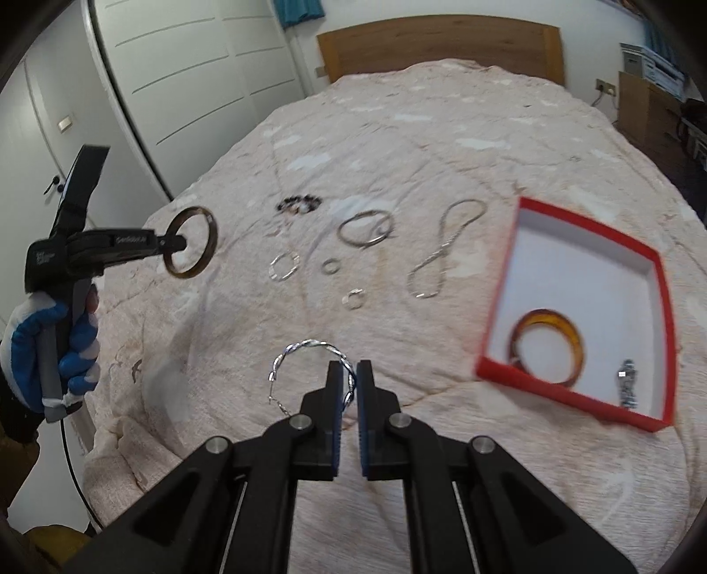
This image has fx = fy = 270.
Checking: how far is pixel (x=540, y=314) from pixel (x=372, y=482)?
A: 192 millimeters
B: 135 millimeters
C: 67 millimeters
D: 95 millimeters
A
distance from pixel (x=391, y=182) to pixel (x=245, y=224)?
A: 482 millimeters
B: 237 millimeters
B
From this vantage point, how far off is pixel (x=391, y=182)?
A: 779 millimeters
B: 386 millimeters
B
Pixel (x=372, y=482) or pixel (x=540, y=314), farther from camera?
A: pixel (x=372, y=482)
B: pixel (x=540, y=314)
B
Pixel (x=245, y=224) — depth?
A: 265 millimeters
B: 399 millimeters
B
